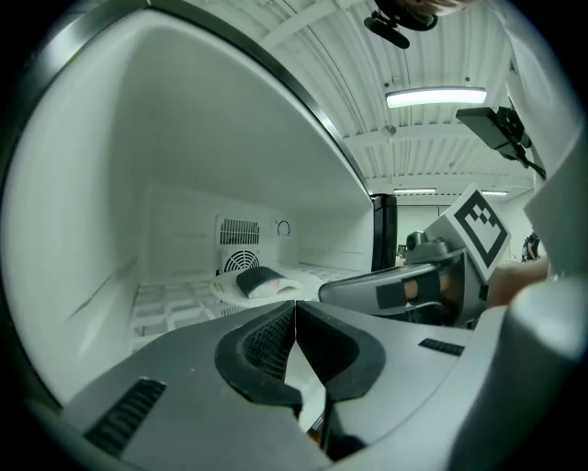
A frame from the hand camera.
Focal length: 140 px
How far back from the lens is the surface at (x=228, y=209)? Close to 9.8 in.
What's the range from the camera to the surface at (x=294, y=209)? About 13.7 in from the camera.
How far away does the surface at (x=228, y=242) sit from the point where this was shot? Close to 9.9 in.
Which one is closer up, the surface at (x=357, y=243) or the surface at (x=397, y=125)? The surface at (x=357, y=243).
Estimate the camera's range to the surface at (x=180, y=224). Somewhere near 7.2 in.
the depth at the surface at (x=350, y=158)? I'd say 6.0 in.
need distance the surface at (x=228, y=242) to the surface at (x=350, y=158) Roughly 9.7 in.
Could you tell me how far apart the surface at (x=357, y=243) and the surface at (x=228, y=209) really are? It comes to 11.4 in.
